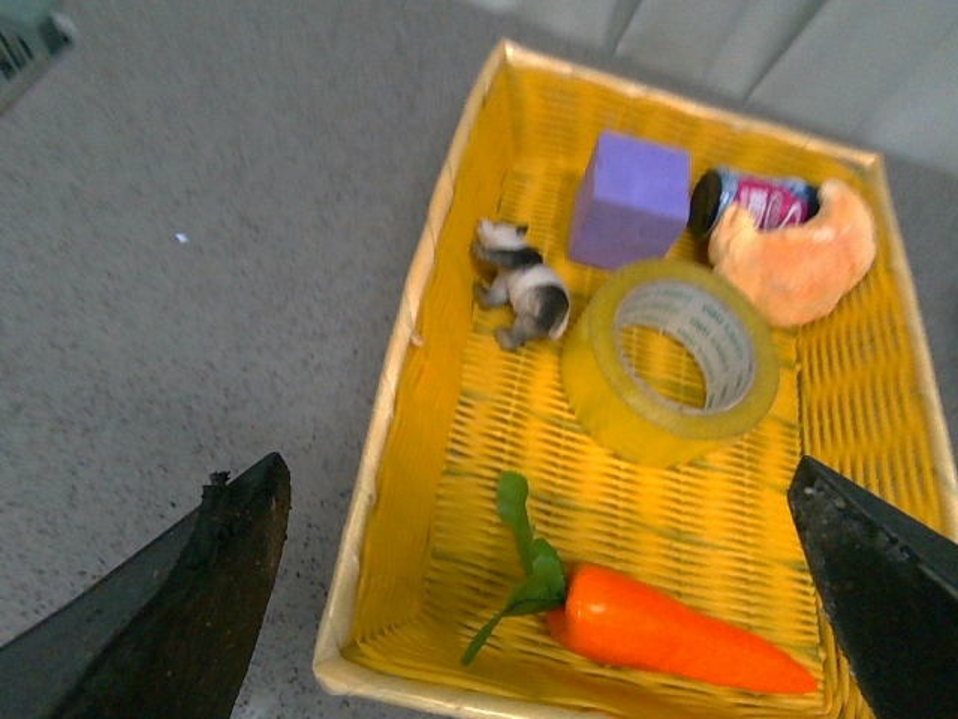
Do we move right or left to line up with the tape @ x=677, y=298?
right

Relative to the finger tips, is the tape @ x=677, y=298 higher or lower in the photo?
higher

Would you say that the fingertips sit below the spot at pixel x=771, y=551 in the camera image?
no

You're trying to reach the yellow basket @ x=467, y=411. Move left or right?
left

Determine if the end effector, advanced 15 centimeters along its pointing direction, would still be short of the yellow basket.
yes

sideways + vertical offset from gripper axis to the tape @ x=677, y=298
right: 10.7 centimeters and down: 7.2 centimeters

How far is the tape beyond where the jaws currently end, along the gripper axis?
around 24.3 centimeters

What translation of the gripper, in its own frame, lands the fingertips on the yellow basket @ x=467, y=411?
left: 1.6 centimeters, down: 11.8 centimeters and forward: 19.4 centimeters

